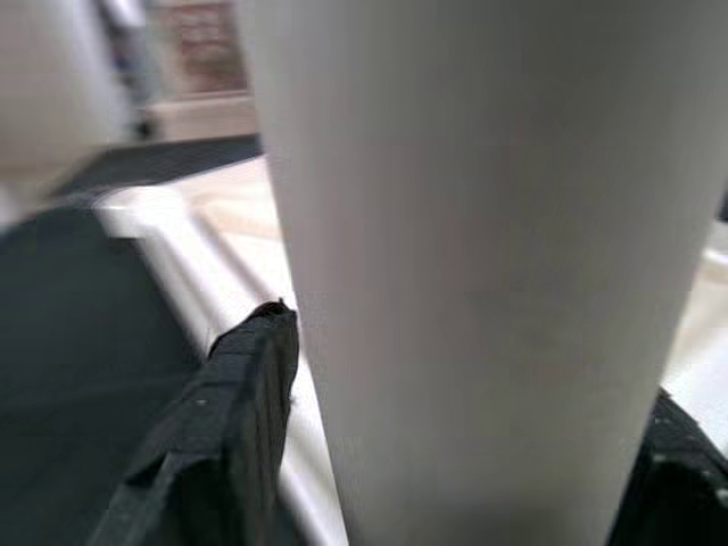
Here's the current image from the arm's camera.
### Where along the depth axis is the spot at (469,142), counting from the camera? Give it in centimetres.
4.1 cm.

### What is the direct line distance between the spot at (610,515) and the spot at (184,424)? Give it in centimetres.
5.8 cm.

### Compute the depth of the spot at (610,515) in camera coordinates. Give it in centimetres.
6.2 cm.

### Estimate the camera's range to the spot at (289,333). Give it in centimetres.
8.8 cm.

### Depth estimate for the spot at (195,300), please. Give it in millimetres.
346 mm.

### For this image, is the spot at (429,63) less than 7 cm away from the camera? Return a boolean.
True

